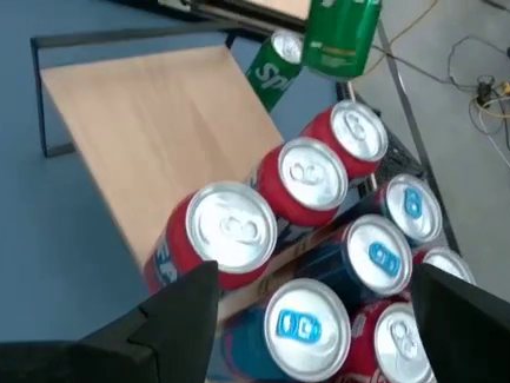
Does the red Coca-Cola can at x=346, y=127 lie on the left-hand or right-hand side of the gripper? Right for the red Coca-Cola can at x=346, y=127.
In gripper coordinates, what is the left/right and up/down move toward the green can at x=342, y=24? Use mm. Move the gripper 35 millimetres right and 91 millimetres up.
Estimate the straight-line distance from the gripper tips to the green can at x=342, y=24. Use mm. 258 millimetres from the fingertips.
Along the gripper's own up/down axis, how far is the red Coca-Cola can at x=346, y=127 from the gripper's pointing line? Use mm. Should be 14 millimetres up.
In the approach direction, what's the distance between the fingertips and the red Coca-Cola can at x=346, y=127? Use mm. 201 millimetres more.
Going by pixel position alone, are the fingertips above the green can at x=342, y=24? No.
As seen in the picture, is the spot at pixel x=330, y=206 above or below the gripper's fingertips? The spot at pixel x=330, y=206 appears above the gripper's fingertips in the picture.
